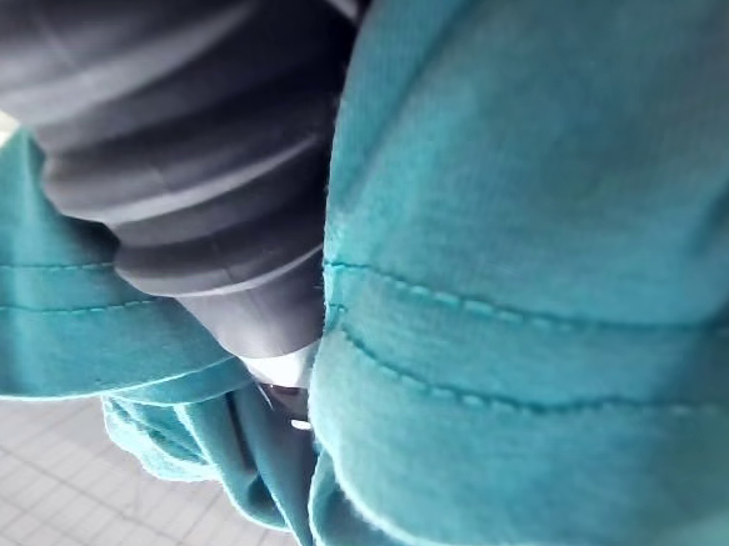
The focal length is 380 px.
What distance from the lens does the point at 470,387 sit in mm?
60

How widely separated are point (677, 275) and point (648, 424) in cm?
3.6

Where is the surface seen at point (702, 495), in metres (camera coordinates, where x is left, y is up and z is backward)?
(-0.045, -0.030, -0.049)

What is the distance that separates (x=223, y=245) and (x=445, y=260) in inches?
1.61

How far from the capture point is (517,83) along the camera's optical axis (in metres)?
0.065

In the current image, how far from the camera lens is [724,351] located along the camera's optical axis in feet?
0.211

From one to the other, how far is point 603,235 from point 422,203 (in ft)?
0.088

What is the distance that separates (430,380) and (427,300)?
0.53 inches

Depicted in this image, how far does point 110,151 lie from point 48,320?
0.034 metres

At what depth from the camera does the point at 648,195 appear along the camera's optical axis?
56 millimetres

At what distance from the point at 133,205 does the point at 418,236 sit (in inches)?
2.09

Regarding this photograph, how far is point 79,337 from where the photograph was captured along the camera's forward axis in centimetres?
7.1

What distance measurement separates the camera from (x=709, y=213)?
6.6 cm

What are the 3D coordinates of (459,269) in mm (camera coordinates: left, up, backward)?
(-15, 0, -61)

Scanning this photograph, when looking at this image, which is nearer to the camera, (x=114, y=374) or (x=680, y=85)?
(x=680, y=85)

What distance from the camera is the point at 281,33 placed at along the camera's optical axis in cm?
6.3

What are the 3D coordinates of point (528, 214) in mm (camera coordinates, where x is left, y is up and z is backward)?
(-25, 9, -58)

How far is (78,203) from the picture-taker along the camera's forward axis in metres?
0.070

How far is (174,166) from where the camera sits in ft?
0.218
